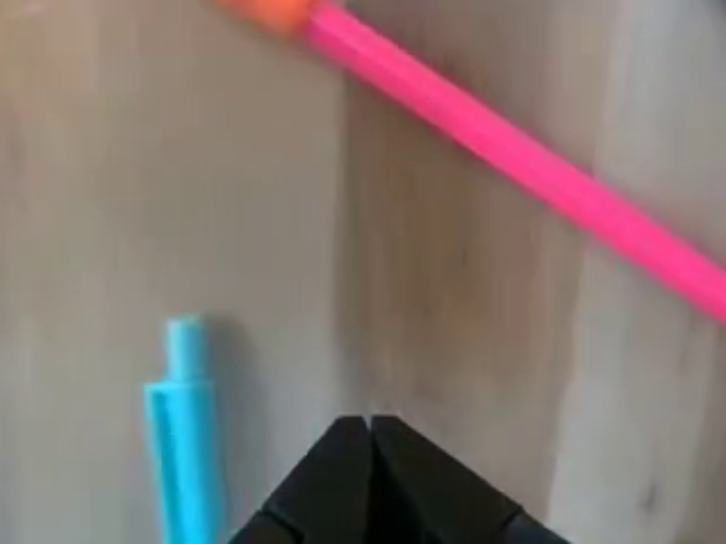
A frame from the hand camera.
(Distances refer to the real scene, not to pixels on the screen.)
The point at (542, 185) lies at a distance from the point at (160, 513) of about 3.8 in.
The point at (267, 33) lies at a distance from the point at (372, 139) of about 1.0 in.
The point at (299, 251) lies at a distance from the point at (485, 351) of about 1.5 in.
